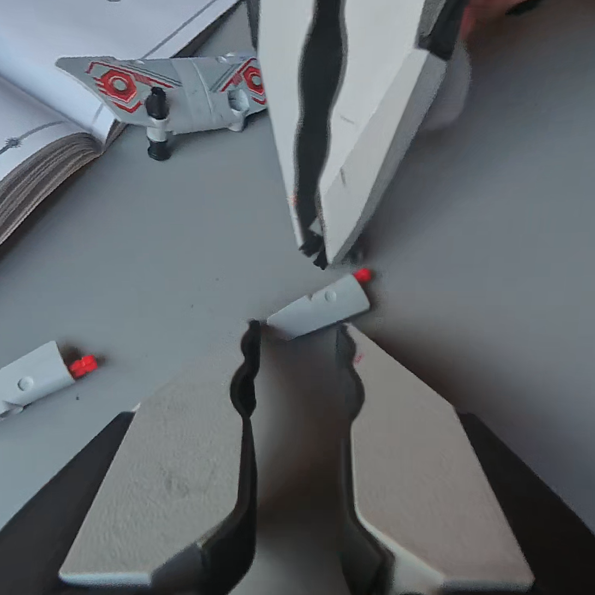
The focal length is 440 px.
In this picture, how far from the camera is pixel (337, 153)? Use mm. I'd estimate 138 mm.
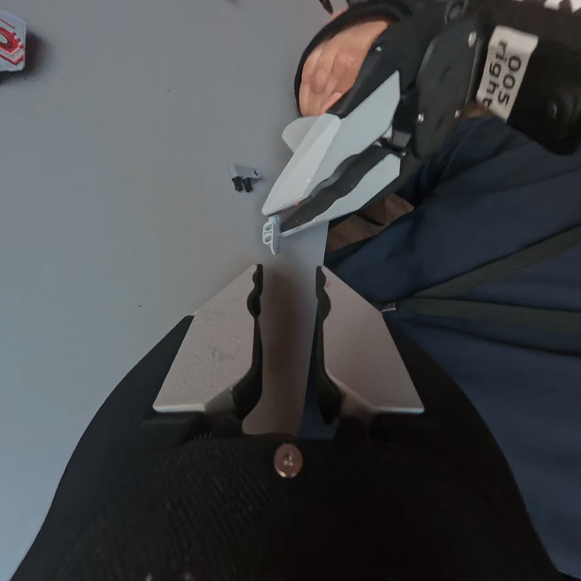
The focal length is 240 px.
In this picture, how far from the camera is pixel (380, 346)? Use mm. I'd estimate 81 mm.
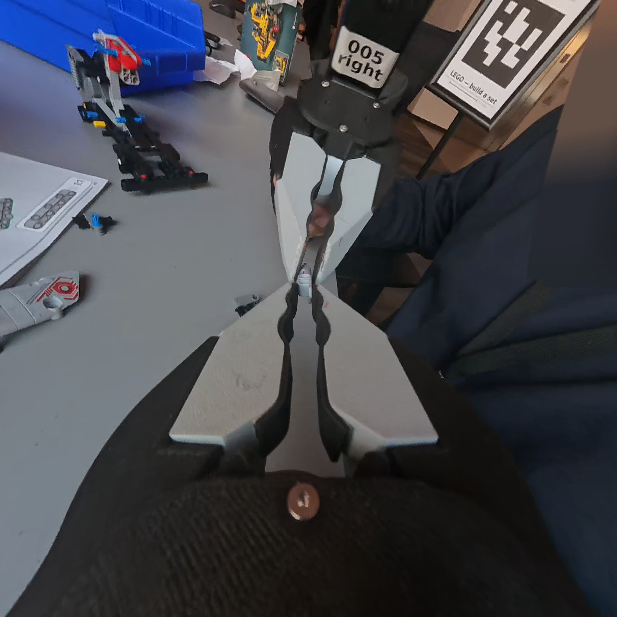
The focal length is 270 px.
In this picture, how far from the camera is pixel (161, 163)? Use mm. I'd estimate 294 mm.
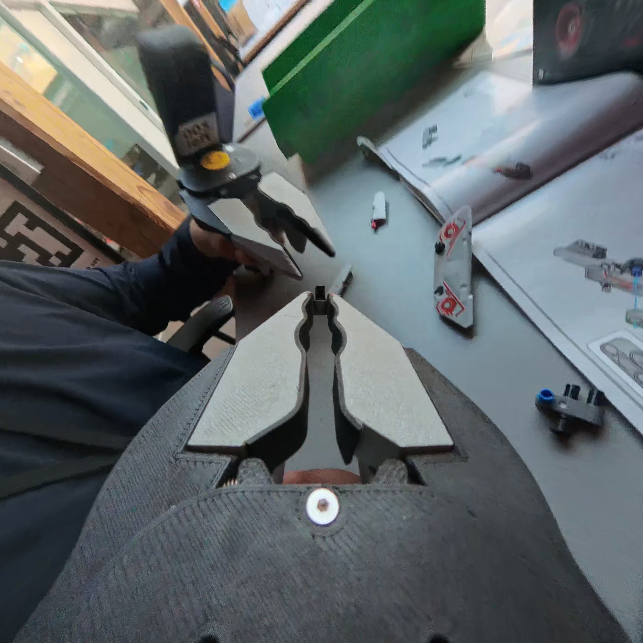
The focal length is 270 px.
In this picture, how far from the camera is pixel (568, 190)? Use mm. I'd estimate 168 mm.
